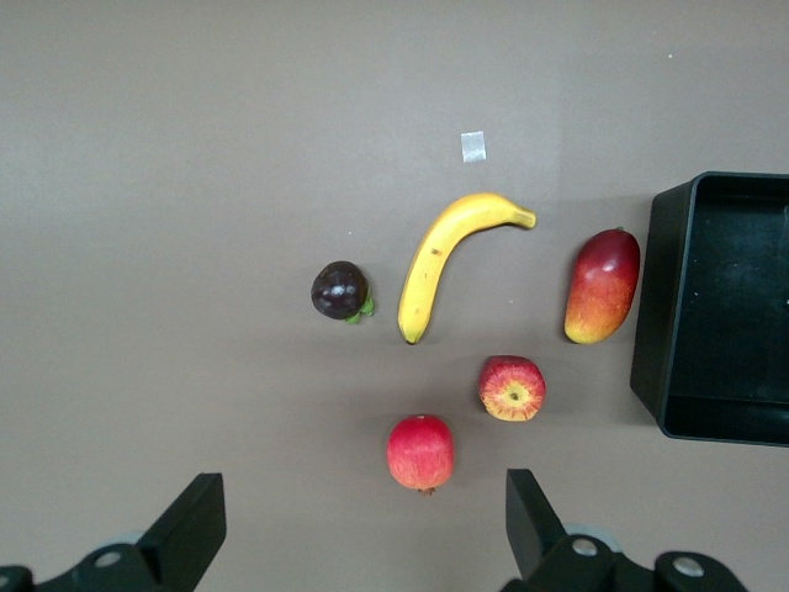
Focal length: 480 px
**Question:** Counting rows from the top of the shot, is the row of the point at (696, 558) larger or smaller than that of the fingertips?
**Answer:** larger

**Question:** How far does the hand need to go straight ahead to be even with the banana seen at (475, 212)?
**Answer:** 333 mm

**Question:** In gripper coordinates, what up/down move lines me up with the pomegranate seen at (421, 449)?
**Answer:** 121 mm down

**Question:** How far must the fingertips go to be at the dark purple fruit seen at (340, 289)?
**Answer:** 338 mm

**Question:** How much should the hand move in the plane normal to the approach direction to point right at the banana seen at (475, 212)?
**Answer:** 88 mm to the right / 123 mm up

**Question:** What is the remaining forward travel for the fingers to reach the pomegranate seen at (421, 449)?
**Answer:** 324 mm

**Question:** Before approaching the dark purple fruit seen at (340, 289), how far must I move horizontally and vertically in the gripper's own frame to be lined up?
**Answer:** 49 mm to the left / 46 mm up

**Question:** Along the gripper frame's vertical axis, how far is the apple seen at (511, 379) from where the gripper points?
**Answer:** 43 mm down

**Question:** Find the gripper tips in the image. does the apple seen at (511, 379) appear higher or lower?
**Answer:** higher

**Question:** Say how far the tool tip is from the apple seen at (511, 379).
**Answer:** 338 mm

